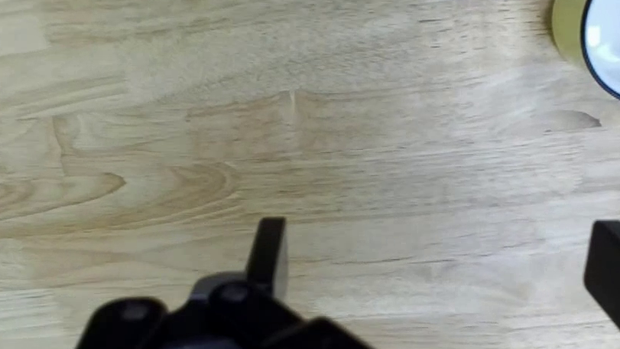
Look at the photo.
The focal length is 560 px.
How far back from the lens is the spot at pixel x=562, y=326 in cm? Leave out the unit.
Answer:
45.9
What depth does the camera see the spot at pixel x=408, y=94 at in cm? Leave out the unit.
Answer:
41.2
Is the spot at pixel x=100, y=56 at less than 80cm from the camera? True or false?
Answer:
true
How far apart are the spot at pixel x=454, y=227 and the spot at pixel x=100, y=56 in real space, point to point in cm? Leave out the unit.
Answer:
30.4
depth from camera for the spot at pixel x=345, y=229
Answer in cm. Leave out the unit.
Answer:
45.5
